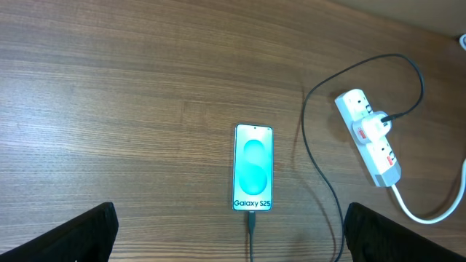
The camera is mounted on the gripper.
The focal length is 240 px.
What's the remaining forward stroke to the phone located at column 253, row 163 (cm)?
27.2 centimetres
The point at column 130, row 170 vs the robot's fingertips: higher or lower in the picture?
higher
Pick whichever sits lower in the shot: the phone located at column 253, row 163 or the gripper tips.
the gripper tips
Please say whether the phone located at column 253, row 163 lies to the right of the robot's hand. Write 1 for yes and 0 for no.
1
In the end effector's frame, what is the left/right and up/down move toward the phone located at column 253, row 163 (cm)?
3.4 centimetres to the right; 15.7 centimetres down
